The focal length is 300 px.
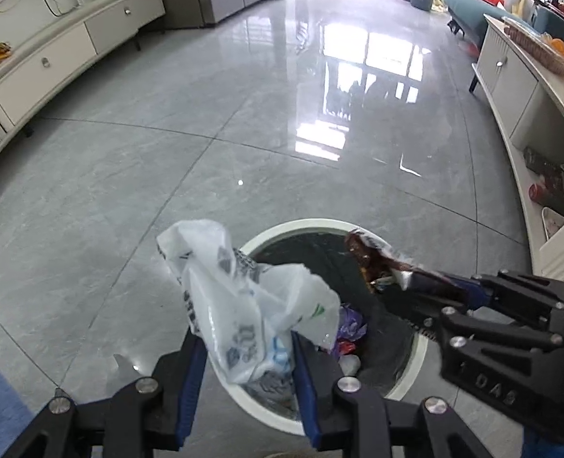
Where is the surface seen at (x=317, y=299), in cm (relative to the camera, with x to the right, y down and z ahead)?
(1.3, 2.5, 10.4)

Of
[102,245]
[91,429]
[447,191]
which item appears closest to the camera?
[91,429]

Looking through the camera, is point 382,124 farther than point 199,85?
No

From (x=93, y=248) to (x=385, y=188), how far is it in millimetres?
780

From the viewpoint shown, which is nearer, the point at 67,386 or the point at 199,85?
the point at 67,386

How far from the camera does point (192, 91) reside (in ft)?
3.390

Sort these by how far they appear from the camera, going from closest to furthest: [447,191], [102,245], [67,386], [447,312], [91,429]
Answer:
[91,429]
[447,312]
[67,386]
[102,245]
[447,191]

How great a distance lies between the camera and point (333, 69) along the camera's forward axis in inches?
44.56

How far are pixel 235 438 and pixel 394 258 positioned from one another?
470 millimetres

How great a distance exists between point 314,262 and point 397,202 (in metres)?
0.425

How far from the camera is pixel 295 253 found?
0.395m

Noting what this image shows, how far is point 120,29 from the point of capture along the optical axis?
1136 mm

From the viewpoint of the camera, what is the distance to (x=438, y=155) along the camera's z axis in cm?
84.5

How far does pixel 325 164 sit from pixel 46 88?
4.034ft

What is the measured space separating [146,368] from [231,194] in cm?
45.9

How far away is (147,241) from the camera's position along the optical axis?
2.167 ft

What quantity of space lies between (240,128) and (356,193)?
411 mm

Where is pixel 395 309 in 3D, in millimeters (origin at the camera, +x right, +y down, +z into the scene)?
(69, 47, 164)

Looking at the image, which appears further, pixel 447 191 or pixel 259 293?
pixel 447 191

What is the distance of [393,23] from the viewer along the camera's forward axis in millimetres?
1681

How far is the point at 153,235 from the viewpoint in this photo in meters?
0.670

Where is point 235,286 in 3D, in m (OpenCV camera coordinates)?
(-0.016, 0.020, 0.101)

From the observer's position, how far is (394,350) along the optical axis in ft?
1.107
